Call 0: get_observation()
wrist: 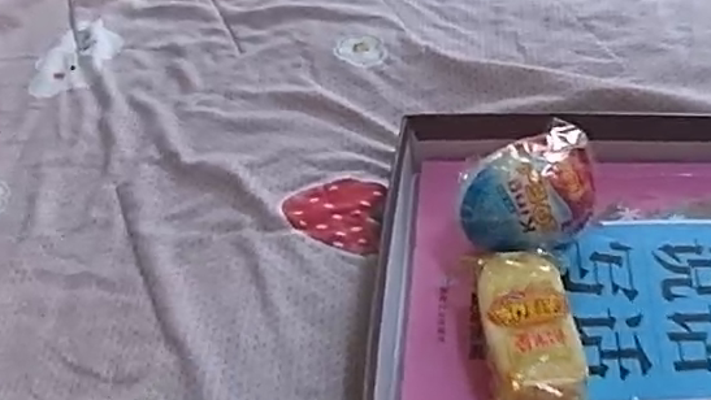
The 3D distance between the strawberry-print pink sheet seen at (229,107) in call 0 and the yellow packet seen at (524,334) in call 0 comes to 10.5 inches.
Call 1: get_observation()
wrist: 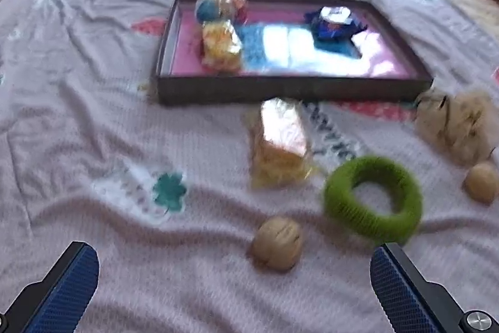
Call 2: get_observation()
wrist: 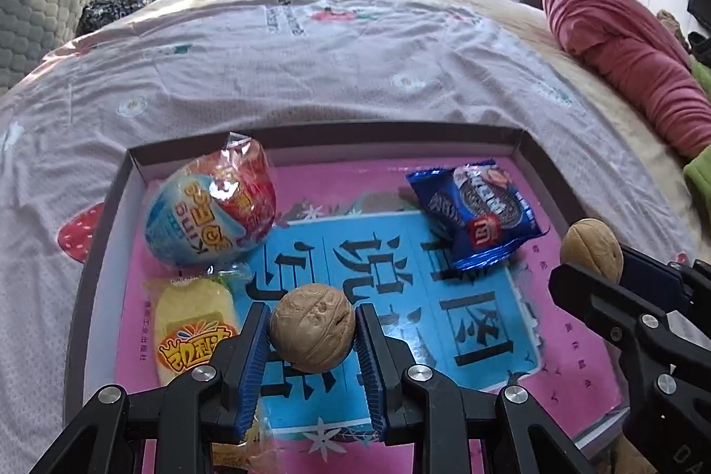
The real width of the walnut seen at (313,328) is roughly 1.2 inches.
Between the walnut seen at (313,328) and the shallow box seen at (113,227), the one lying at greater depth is the shallow box.
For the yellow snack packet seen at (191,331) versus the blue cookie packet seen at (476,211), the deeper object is the blue cookie packet.
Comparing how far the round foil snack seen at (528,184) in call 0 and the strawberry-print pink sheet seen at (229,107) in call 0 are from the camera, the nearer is the round foil snack.
